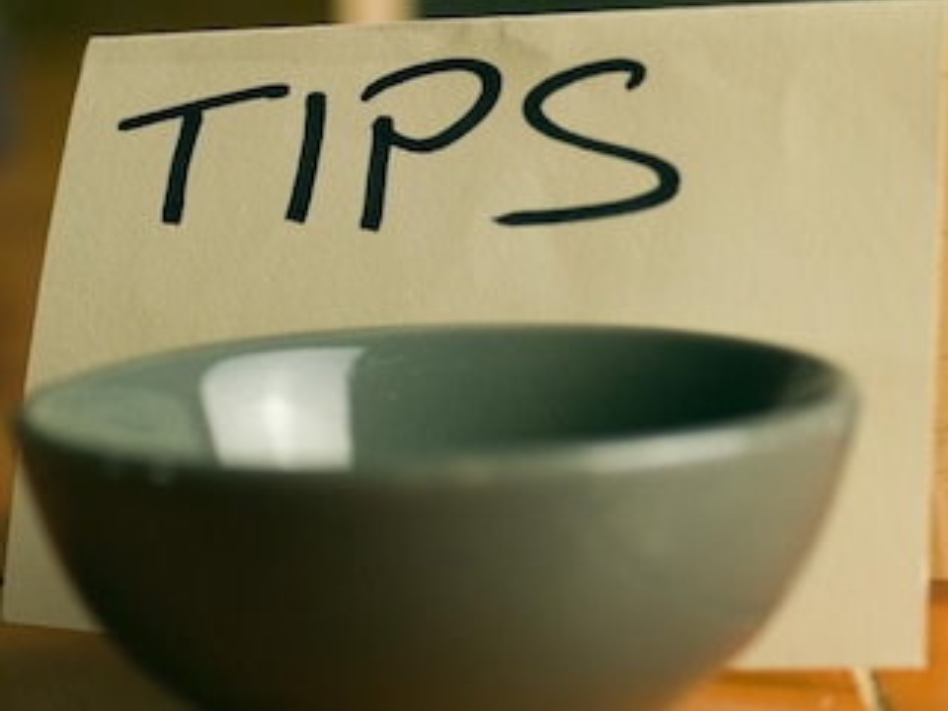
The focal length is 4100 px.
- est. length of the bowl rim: 9.2 cm
